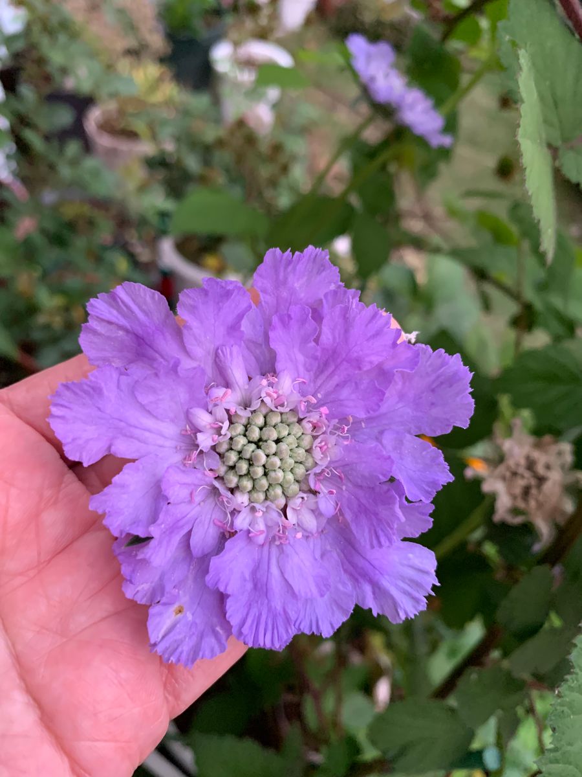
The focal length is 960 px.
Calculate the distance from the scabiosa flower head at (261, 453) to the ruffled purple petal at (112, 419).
2.9 centimetres
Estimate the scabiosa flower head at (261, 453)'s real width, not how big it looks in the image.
6.8 centimetres
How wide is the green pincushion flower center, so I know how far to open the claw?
1.7 centimetres
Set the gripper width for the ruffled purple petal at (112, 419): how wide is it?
1.5 centimetres
